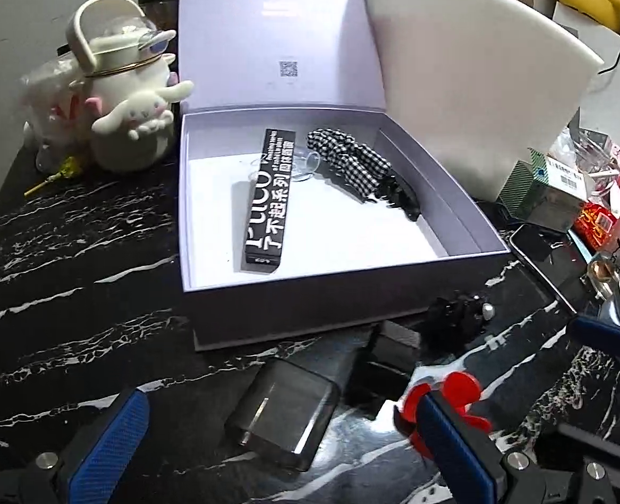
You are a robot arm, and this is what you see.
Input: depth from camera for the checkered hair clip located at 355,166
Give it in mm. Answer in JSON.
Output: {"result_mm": 301}
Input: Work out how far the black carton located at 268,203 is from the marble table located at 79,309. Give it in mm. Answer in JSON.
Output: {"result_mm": 161}
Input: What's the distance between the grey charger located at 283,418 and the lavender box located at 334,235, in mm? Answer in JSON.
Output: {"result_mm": 168}
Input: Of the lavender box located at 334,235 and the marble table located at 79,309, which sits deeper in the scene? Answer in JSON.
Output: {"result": "lavender box"}
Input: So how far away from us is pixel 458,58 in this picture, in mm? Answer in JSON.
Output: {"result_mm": 274}
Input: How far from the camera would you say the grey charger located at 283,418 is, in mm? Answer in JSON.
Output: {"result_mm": 132}
